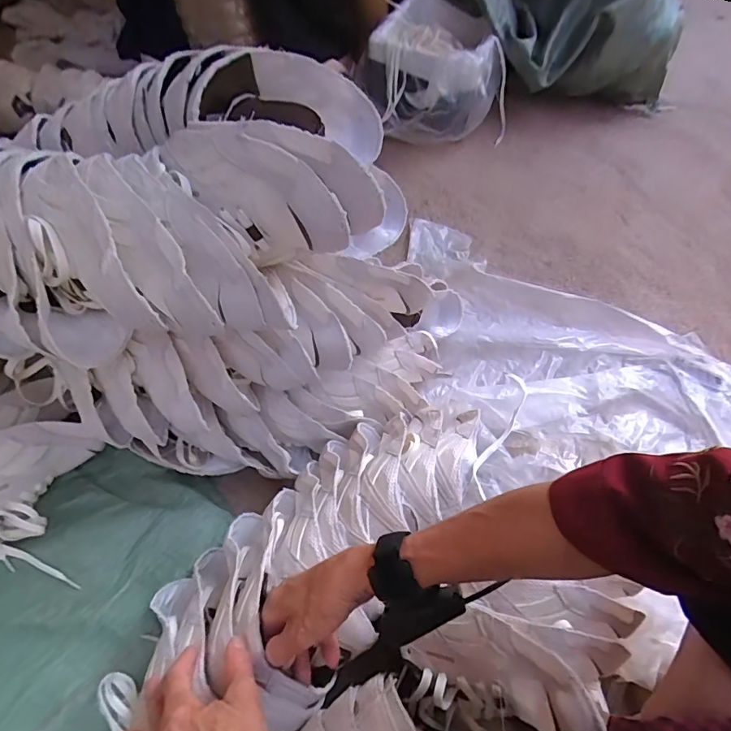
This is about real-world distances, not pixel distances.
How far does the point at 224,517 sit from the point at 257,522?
60mm

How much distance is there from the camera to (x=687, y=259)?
36.25 inches

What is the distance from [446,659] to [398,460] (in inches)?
7.59

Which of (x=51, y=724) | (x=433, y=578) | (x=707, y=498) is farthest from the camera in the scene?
(x=51, y=724)

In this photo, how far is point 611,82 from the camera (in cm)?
122.3

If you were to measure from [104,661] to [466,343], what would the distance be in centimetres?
61.2

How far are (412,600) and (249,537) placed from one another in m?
0.233

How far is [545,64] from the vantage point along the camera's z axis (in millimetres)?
1021

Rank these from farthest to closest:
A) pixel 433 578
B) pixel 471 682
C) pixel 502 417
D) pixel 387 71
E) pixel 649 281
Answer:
pixel 387 71
pixel 649 281
pixel 502 417
pixel 471 682
pixel 433 578

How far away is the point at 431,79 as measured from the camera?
3.176ft

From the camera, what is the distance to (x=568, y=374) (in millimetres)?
741

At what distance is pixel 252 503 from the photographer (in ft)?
2.029

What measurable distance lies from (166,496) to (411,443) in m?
0.309

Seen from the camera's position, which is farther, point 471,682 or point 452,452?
point 452,452

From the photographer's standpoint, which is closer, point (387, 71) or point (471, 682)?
point (471, 682)

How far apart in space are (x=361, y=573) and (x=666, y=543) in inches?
8.49

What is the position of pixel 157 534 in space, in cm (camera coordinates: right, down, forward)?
(-24.6, 20.0, 55.7)

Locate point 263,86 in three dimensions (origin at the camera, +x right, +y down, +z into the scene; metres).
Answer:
(-0.112, -0.308, 0.533)

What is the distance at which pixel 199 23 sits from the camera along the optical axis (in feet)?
3.296

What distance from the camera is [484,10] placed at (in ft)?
3.199

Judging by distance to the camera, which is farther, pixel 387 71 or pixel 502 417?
pixel 387 71

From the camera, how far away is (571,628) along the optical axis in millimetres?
424

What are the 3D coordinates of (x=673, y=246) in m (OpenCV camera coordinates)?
(0.612, -0.235, 0.929)
